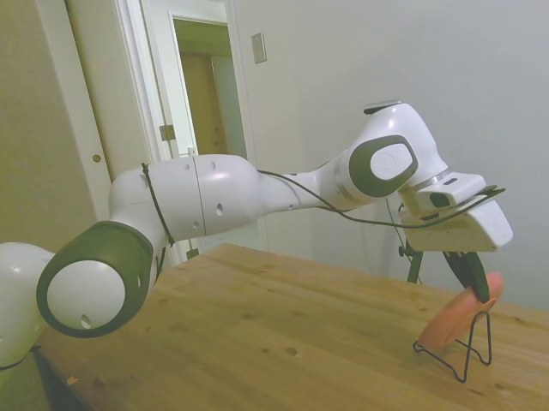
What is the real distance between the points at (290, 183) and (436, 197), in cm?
22.4
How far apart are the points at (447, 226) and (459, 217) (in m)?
0.04
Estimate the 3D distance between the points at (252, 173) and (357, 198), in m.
0.17
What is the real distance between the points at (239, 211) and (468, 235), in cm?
33.4
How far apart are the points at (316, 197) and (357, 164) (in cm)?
12.3
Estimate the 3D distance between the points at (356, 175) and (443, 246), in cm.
20.5
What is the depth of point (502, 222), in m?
0.46
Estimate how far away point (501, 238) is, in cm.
45.2
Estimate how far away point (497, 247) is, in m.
0.45
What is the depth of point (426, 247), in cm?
59.5
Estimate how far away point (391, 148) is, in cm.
48.3
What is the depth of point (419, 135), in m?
0.51
